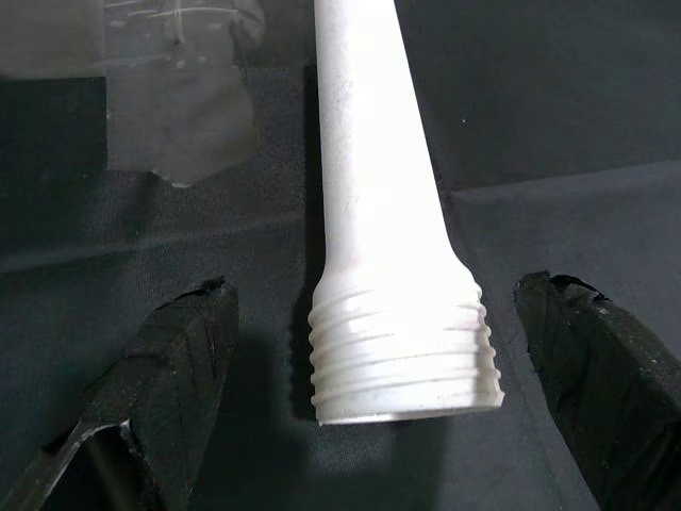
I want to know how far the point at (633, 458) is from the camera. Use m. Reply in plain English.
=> In this image, the depth of the point at (633, 458) is roughly 0.066 meters.
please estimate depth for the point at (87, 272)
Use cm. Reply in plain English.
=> In this image, the depth of the point at (87, 272) is roughly 13.4 centimeters.
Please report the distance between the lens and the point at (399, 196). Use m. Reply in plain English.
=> From where the picture was taken, the point at (399, 196) is about 0.125 meters away.
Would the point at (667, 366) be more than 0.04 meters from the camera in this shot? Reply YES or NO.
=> YES
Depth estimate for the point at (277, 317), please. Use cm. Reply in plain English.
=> The point at (277, 317) sits 13.7 centimeters from the camera.
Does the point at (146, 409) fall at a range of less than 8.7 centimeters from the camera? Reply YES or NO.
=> YES
